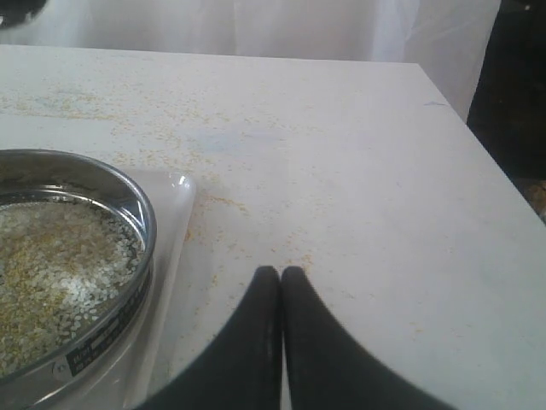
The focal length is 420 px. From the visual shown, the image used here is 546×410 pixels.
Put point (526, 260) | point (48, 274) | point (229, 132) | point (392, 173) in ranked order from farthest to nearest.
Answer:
point (229, 132) > point (392, 173) > point (526, 260) > point (48, 274)

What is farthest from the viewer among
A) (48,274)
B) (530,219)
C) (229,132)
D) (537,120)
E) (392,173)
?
(537,120)

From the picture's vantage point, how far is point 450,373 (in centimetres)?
26.6

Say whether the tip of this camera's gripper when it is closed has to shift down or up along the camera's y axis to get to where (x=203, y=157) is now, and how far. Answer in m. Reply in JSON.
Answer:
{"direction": "up", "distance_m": 0.066}

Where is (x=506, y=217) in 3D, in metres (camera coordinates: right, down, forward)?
(0.214, 0.027, 0.389)

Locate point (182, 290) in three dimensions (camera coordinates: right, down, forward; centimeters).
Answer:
(-6.5, 7.6, 30.9)

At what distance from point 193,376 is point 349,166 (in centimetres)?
39.4

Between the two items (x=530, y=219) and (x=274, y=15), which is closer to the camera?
(x=530, y=219)

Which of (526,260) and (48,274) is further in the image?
(526,260)

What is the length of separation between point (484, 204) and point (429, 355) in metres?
0.19

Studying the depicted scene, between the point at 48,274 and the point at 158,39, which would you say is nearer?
the point at 48,274

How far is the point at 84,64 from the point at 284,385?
651mm

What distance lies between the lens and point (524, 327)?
295 mm

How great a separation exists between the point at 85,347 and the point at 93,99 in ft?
1.32

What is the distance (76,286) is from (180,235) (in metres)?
0.09

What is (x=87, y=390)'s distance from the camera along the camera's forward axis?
0.24 metres

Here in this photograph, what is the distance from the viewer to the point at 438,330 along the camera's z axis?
0.29 meters

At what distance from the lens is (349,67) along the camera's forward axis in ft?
2.21

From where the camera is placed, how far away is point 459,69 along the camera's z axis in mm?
728

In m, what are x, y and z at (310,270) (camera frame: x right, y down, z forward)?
(0.030, 0.065, 0.329)

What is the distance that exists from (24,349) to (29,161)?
0.16 m

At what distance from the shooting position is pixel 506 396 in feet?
0.84

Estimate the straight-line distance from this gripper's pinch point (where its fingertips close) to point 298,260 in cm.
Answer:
21.9

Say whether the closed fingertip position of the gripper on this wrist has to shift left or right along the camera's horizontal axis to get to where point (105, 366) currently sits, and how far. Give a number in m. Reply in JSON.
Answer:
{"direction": "left", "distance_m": 0.100}

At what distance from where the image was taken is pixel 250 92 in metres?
0.58

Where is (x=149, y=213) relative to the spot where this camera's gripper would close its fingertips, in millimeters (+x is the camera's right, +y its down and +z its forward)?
(-89, -15, 181)

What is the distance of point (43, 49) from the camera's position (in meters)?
0.68
